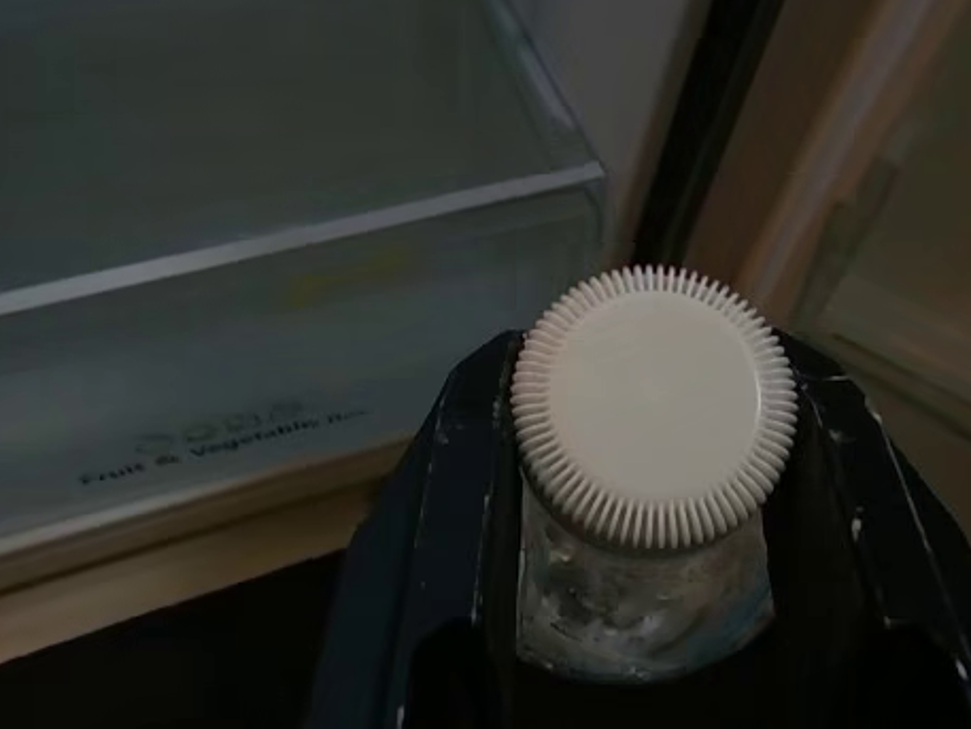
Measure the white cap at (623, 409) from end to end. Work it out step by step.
Real size ≈ 2.7 cm
Endpoints: (513, 409), (795, 409)
Size in pixels = 795 − 513 = 282 px
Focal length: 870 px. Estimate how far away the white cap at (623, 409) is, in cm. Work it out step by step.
Depth = focal length × real size ÷ size in pixels = 870 × 2.7 ÷ 282 = 8.3 cm
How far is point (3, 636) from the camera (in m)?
0.508
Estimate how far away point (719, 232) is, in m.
0.409
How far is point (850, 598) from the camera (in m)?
0.070
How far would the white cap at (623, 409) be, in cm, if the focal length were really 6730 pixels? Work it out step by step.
Depth = focal length × real size ÷ size in pixels = 6730 × 2.7 ÷ 282 = 64.4 cm
